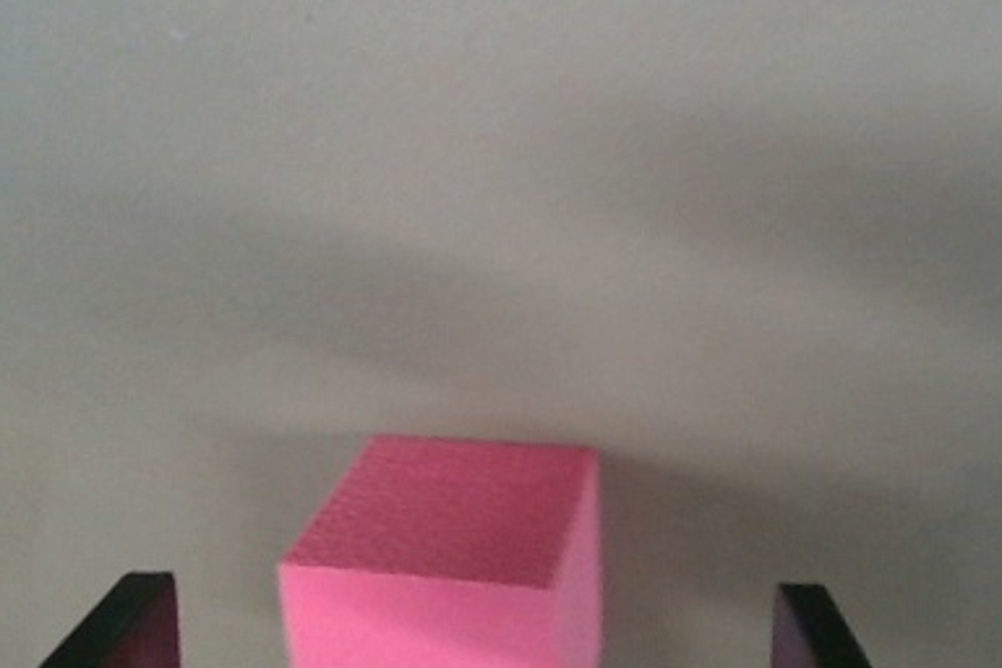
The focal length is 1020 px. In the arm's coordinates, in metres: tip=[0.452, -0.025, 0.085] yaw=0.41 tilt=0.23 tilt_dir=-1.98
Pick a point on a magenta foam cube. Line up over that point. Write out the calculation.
Magenta foam cube: pixel (442, 580)
Spot straight below the gripper: (562, 407)
Gap right in the picture ≈ -0.017 m
Gap up in the picture ≈ -0.017 m
Picture right, in the arm's axes = (cos(yaw), sin(yaw)) = (cos(0.41), sin(0.41)) = (0.917, 0.399)
Picture up, in the arm's axes = (-sin(yaw), cos(yaw)) = (-0.399, 0.917)
Move = gap right × picture right + gap up × picture up = -0.017 × (0.917, 0.399) + (-0.017) × (-0.399, 0.917) = (-0.009, -0.022) m
Target = tip + move = (0.452, -0.025) + (-0.009, -0.022) = (0.443, -0.047) m
Distance to move = √((-0.009)² + (-0.022)²) = 0.024 m
Lined up before moving (within 0.02 m)? 0.024 ≥ 0.02, so no
